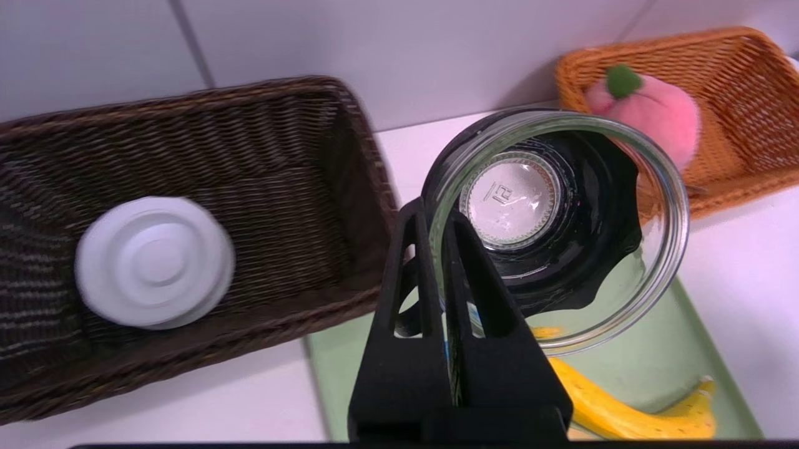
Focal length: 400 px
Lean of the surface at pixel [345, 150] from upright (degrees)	13
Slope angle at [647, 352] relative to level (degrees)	0
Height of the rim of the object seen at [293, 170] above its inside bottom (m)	0.100
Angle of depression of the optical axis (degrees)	68
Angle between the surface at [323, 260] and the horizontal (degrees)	2
